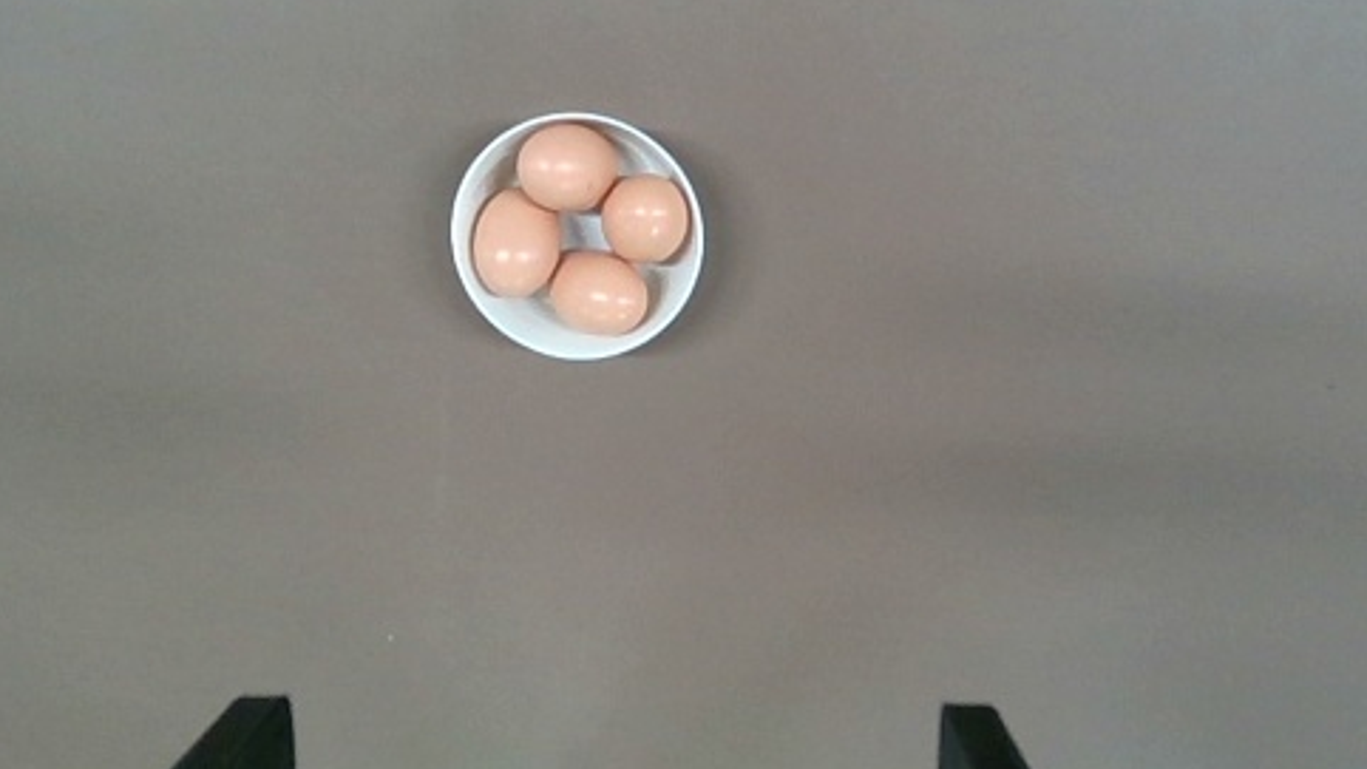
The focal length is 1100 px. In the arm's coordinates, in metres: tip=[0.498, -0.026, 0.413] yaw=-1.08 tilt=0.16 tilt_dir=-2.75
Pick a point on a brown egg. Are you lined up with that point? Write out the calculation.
Brown egg: at (517, 236)
Going straight down, the gripper lands at: (679, 237)
Offset right in the picture ≈ -0.077 m
Offset up in the picture ≈ 0.003 m
Picture right, in the arm's axes = (cos(yaw), sin(yaw)) = (cos(-1.08), sin(-1.08)) = (0.471, -0.882)
Picture up, in the arm's axes = (-sin(yaw), cos(yaw)) = (0.882, 0.471)
Move = offset right × picture right + offset up × picture up = -0.077 × (0.471, -0.882) + 0.003 × (0.882, 0.471) = (-0.034, 0.069) m
Target = tip + move = (0.498, -0.026) + (-0.034, 0.069) = (0.464, 0.043) m
Distance to move = √((-0.034)² + 0.069²) = 0.077 m
Lined up (within 0.02 m)? 0.077 ≥ 0.02, so no
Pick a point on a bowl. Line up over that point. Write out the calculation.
Bowl: at (526, 322)
Going straight down, the gripper lands at: (679, 237)
Offset right in the picture ≈ -0.077 m
Offset up in the picture ≈ -0.042 m
Picture right, in the arm's axes = (cos(yaw), sin(yaw)) = (cos(-1.08), sin(-1.08)) = (0.471, -0.882)
Picture up, in the arm's axes = (-sin(yaw), cos(yaw)) = (0.882, 0.471)
Move = offset right × picture right + offset up × picture up = -0.077 × (0.471, -0.882) + (-0.042) × (0.882, 0.471) = (-0.073, 0.048) m
Target = tip + move = (0.498, -0.026) + (-0.073, 0.048) = (0.425, 0.022) m
Distance to move = √((-0.073)² + 0.048²) = 0.087 m
Lined up already (within 0.02 m)? 0.087 ≥ 0.02, so no
